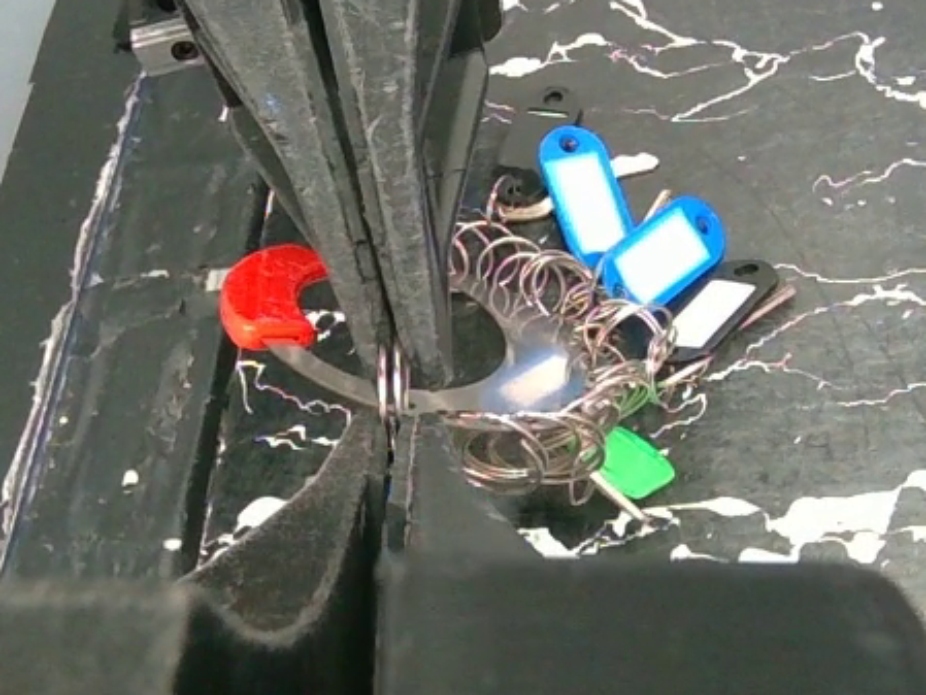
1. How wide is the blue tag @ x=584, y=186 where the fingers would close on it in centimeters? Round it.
roughly 2 cm
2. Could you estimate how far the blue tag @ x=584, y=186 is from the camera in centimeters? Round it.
The depth is 26 cm.
